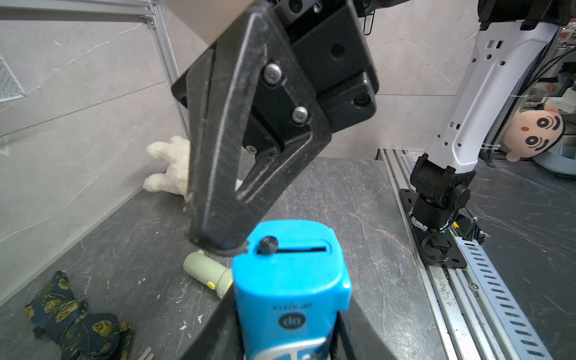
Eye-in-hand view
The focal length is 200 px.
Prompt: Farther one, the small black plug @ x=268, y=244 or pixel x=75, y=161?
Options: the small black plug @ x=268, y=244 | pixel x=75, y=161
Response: pixel x=75, y=161

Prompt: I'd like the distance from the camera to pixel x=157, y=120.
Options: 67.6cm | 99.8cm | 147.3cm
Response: 67.6cm

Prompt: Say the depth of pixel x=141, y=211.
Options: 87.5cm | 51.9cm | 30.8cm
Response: 51.9cm

